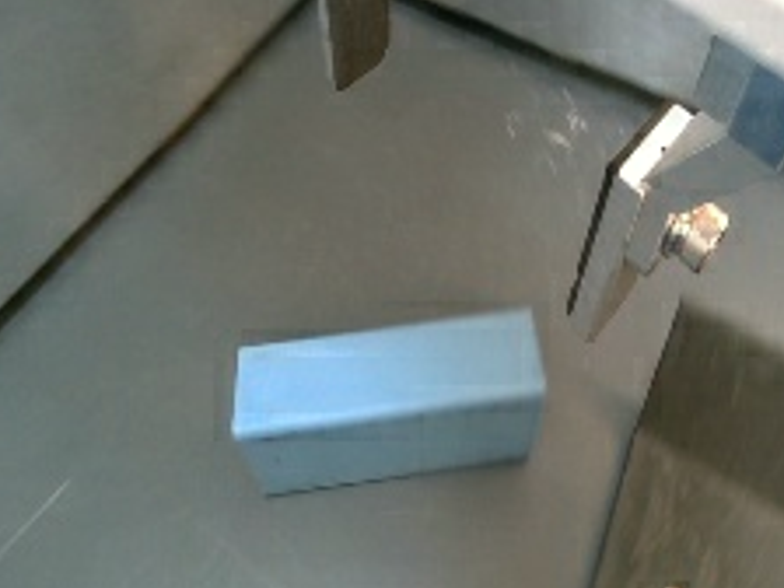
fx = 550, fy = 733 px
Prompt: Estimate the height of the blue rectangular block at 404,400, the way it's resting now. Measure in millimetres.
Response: Approx. 40 millimetres

